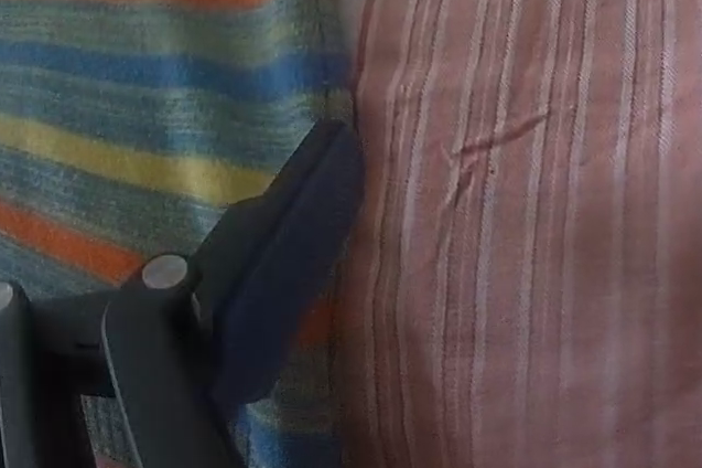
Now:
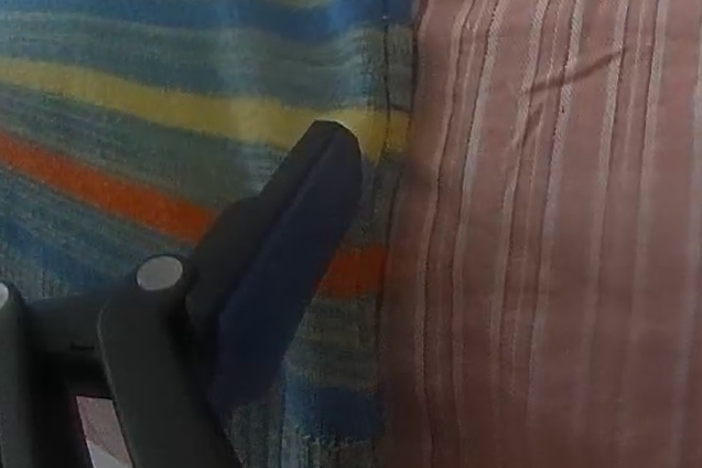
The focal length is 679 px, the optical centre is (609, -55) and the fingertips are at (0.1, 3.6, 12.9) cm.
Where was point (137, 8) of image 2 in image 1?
[87, 63]
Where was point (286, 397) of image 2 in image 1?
[251, 441]
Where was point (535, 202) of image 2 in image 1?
[468, 258]
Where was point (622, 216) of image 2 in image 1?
[549, 271]
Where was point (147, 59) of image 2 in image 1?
[99, 115]
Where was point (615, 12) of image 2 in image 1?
[541, 77]
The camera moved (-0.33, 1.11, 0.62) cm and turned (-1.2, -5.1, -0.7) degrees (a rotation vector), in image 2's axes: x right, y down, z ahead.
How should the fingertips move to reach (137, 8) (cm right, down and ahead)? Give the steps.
In image 1: (87, 63)
Lens distortion: too large to triangulate
Depth by eye ≈ 15.8 cm
Right of the camera ≈ -13.4 cm
Down from the camera ≈ 1.8 cm
Offset = (right, down, depth) - fingertips = (-13.4, 1.8, 15.8) - (0.1, 3.6, 12.9) = (-13.5, -1.8, 2.9) cm
Is that point where the fingertips would close? no
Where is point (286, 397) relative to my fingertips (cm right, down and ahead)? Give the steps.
In image 1: (251, 441)
Lens distortion: too large to triangulate
Depth by eye ≈ 9.3 cm
Right of the camera ≈ -5.9 cm
Down from the camera ≈ 8.2 cm
Offset = (right, down, depth) - fingertips = (-5.9, 8.2, 9.3) - (0.1, 3.6, 12.9) = (-6.0, 4.6, -3.6) cm
Is that point where the fingertips would close? no
